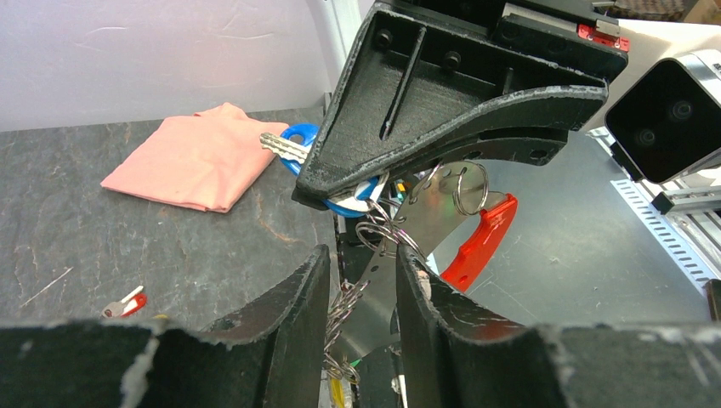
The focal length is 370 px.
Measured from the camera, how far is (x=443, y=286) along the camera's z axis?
98mm

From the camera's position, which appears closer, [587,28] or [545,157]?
[587,28]

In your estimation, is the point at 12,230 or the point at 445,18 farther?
the point at 12,230

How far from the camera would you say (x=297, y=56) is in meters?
0.724

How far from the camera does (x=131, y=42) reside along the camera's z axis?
25.94 inches

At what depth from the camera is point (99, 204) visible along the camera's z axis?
58.2 centimetres

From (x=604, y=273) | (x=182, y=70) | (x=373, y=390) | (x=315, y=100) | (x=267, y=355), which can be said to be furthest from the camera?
(x=315, y=100)

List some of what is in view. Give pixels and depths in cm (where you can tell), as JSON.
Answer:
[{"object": "red strap", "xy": [480, 241], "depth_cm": 20.2}, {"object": "blue key", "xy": [298, 137], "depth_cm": 15.7}, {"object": "keyring", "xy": [464, 183]}]

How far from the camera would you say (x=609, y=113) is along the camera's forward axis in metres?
0.169

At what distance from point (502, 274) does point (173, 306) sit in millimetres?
434

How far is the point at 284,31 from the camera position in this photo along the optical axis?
0.686 meters

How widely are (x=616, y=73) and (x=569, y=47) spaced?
0.021m

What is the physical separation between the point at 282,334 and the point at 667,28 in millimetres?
178

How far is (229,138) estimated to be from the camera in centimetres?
66.1

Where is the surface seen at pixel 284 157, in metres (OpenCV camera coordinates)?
(-0.032, -0.019, 0.144)

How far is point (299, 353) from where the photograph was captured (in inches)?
3.14

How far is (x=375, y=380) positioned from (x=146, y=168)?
1.635ft

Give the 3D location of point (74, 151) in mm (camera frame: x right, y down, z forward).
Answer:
(-537, -98, 669)
